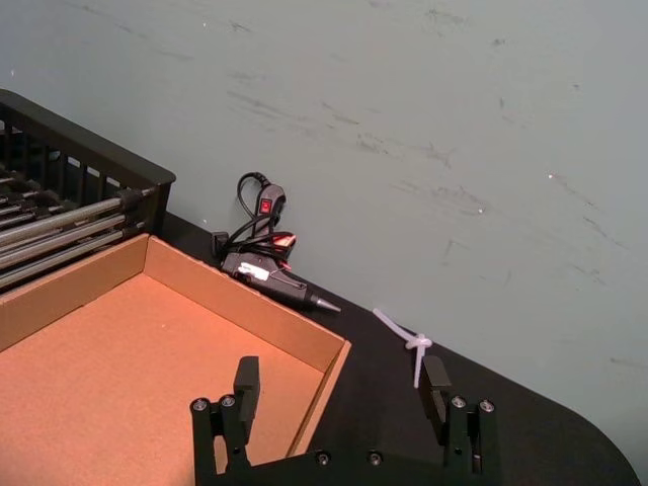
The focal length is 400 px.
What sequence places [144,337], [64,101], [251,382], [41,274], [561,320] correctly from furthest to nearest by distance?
1. [64,101]
2. [561,320]
3. [144,337]
4. [41,274]
5. [251,382]

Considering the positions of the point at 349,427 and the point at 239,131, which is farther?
the point at 239,131

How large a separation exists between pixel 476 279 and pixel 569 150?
5.57 inches

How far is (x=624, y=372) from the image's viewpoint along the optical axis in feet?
1.262

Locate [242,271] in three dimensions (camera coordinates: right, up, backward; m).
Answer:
(-0.081, -0.022, -0.386)

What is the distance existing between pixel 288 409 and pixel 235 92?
30.2 cm

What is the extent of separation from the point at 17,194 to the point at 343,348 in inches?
13.42

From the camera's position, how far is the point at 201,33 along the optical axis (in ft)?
1.275

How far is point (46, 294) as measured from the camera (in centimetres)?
26.6

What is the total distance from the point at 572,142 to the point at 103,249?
0.395 metres

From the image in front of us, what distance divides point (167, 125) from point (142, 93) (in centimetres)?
4.3

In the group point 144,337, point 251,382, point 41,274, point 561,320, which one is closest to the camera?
point 251,382

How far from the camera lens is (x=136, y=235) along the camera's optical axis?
13.64 inches

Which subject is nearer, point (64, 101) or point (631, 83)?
point (631, 83)

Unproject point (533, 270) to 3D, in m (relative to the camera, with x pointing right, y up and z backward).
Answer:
(0.196, -0.021, -0.376)

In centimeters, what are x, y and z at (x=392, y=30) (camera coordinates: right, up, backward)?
(5.7, 18.8, -34.1)

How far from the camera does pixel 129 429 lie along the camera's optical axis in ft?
0.785

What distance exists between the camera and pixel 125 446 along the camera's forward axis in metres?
0.230

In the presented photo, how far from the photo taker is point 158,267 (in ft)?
1.175

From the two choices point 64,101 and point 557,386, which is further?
point 64,101

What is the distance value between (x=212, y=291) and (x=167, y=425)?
4.89 inches

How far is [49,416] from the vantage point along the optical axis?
229mm

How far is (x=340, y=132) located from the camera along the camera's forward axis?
383 millimetres
